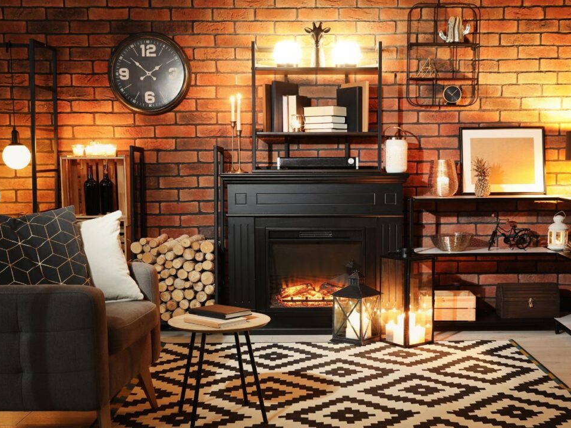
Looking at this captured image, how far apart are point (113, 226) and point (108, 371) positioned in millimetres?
750

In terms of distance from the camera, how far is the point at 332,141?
4286mm

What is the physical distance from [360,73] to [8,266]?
8.54 ft

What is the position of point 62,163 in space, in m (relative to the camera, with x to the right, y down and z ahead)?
(-1.46, -0.33, 4.15)

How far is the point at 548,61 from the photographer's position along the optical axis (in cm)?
418

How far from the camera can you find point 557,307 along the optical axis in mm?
3988

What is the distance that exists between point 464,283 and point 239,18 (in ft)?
7.85

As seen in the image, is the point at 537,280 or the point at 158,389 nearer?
the point at 158,389

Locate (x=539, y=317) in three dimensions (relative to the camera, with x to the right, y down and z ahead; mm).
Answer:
(1659, 678, 3982)

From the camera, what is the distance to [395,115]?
4261mm

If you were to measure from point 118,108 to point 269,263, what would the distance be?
1498mm

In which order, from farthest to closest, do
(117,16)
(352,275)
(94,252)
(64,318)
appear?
(117,16)
(352,275)
(94,252)
(64,318)

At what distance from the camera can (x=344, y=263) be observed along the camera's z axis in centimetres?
407

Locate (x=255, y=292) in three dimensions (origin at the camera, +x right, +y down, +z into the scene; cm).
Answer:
(-19, 50, 398)

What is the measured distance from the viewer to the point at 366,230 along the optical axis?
3.95 metres

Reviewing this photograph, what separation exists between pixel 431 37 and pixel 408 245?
144 cm

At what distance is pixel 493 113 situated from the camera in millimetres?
4224

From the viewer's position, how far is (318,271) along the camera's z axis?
4.10 metres

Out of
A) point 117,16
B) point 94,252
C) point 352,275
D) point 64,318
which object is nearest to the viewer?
point 64,318

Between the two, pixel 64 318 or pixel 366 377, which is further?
pixel 366 377

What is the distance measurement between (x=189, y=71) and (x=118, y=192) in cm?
95

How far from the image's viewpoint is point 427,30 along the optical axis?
4.22 metres
